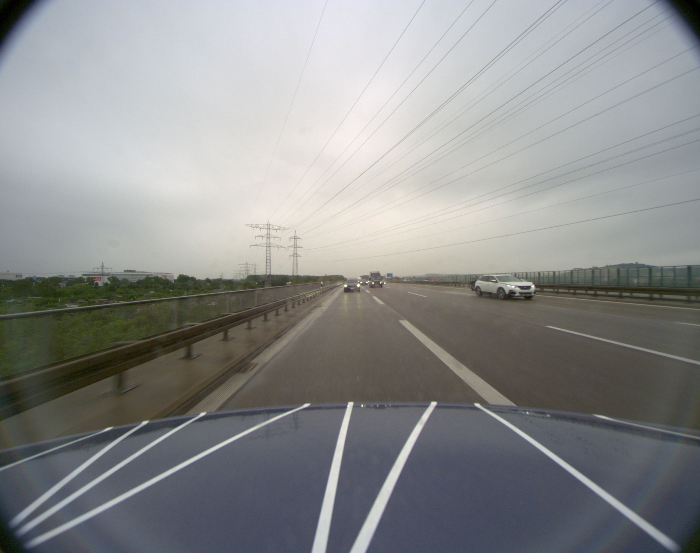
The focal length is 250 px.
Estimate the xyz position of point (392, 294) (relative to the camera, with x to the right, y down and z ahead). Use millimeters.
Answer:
(3843, 1394, 22765)

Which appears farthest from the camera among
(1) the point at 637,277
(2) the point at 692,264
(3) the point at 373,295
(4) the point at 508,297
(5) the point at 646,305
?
(1) the point at 637,277

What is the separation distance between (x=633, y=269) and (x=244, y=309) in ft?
145

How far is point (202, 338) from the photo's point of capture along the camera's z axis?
4397mm

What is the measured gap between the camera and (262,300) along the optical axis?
34.7 ft

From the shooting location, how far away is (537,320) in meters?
8.37

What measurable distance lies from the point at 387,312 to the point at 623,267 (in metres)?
38.8

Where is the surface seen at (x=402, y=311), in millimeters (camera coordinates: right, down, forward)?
(2373, 1484, 11322)

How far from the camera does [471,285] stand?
18749 millimetres

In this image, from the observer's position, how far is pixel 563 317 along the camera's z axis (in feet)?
28.5

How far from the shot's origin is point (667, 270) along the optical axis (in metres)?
26.9

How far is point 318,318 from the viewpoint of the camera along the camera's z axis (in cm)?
1054

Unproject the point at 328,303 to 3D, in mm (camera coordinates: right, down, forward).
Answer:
(-1552, 1631, 16879)

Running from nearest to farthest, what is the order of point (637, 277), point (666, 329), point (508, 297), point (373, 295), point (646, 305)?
point (666, 329) < point (646, 305) < point (508, 297) < point (373, 295) < point (637, 277)

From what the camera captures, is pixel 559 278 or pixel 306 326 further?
pixel 559 278

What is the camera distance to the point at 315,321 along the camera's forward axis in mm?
9723

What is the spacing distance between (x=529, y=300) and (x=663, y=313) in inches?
219

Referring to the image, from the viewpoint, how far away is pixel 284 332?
7621mm

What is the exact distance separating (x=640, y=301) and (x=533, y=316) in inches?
314

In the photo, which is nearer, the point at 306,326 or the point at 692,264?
the point at 306,326

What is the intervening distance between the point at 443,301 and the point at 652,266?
1252 inches

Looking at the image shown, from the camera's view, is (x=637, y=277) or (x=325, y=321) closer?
(x=325, y=321)

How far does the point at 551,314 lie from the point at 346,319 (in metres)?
7.85
